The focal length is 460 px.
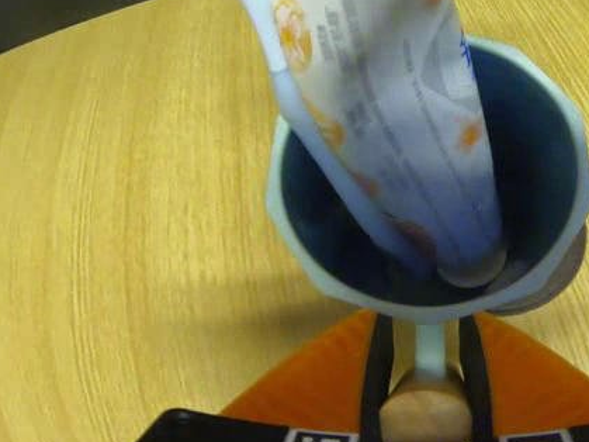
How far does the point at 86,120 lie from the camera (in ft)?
1.034

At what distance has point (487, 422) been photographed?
0.277ft

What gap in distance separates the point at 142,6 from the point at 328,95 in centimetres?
34.7

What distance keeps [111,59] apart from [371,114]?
1.048 ft

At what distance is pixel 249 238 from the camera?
25.4 centimetres

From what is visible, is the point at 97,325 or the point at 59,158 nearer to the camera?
the point at 97,325

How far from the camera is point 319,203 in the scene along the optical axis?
0.135 meters

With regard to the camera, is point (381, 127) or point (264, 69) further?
point (264, 69)

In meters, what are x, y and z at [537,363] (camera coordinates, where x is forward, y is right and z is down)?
(0.102, 0.059, 0.047)

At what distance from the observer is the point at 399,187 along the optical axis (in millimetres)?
101

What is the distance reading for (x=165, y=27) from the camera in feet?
1.078

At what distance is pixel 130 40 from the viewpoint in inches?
13.14

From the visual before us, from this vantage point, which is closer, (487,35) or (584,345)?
(584,345)

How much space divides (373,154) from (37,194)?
0.986 ft

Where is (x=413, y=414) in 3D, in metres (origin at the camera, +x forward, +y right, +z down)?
(0.098, 0.025, 0.055)

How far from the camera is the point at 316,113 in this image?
93mm

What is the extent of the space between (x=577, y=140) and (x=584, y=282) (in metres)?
0.135
